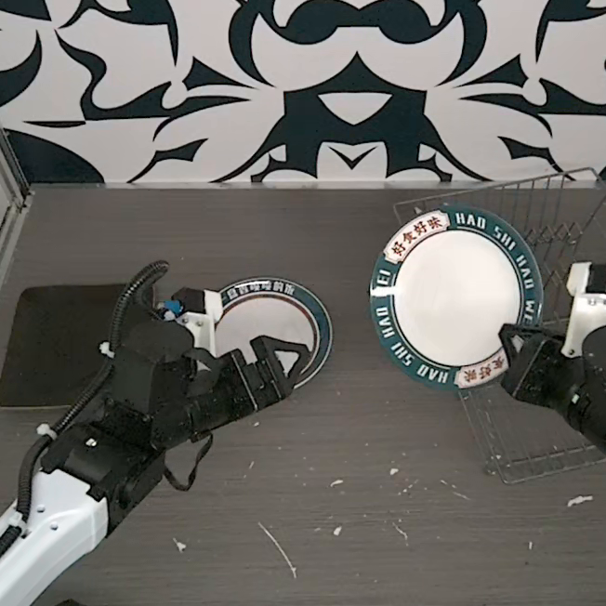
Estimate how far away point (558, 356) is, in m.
0.641
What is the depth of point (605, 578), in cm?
82.9
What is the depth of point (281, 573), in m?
0.837
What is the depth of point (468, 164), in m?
1.268
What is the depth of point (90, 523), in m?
0.542
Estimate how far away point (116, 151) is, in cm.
123.6
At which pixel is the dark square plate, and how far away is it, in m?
(34, 313), 1.049 m
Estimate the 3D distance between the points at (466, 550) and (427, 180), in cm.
66.3
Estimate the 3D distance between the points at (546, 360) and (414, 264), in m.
0.206
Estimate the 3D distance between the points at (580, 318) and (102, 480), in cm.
43.7
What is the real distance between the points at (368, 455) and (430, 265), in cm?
29.4
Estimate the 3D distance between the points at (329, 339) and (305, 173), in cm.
38.1
